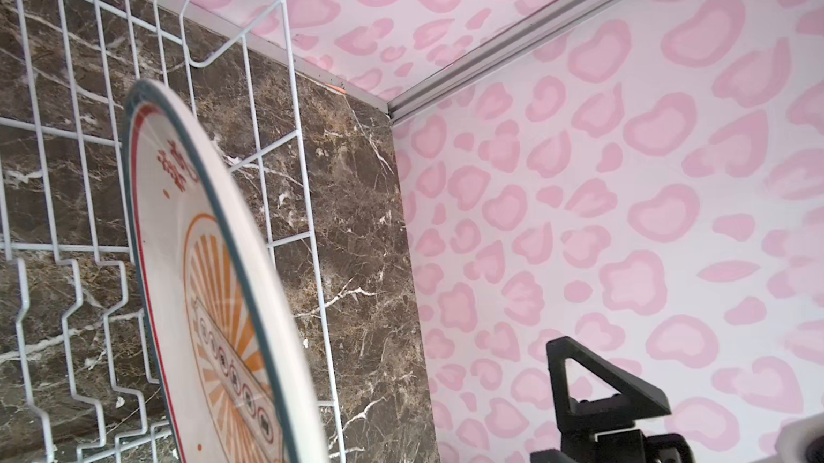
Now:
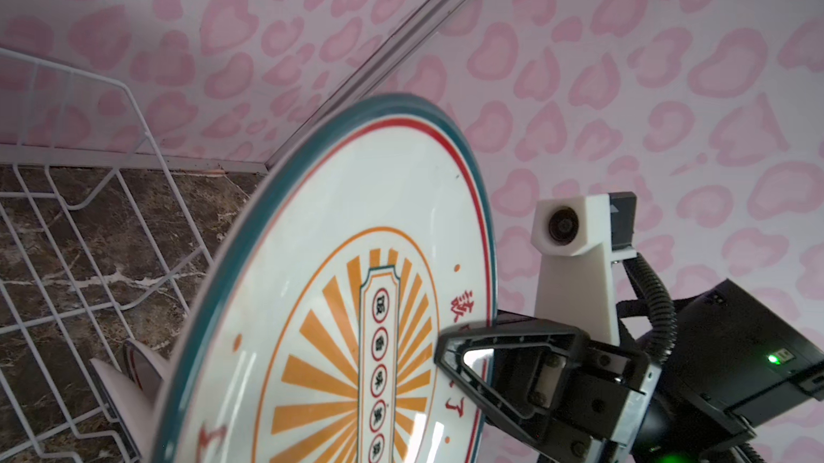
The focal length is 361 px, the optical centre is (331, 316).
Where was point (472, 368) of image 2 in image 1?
moved
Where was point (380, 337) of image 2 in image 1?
moved
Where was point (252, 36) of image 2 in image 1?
out of view
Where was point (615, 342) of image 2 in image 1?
moved
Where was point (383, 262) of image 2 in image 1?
moved
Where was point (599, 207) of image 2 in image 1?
moved
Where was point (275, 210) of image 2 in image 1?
moved
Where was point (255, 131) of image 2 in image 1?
[389, 58]
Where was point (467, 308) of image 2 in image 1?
moved
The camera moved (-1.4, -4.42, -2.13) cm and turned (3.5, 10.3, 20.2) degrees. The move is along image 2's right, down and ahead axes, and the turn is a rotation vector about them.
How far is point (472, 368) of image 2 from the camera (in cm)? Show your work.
Same point in image 1: it moved, so can't triangulate
Depth by eye ~ 19.9 cm
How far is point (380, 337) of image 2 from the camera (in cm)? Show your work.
Same point in image 1: it moved, so can't triangulate
Depth by eye ~ 14.5 cm
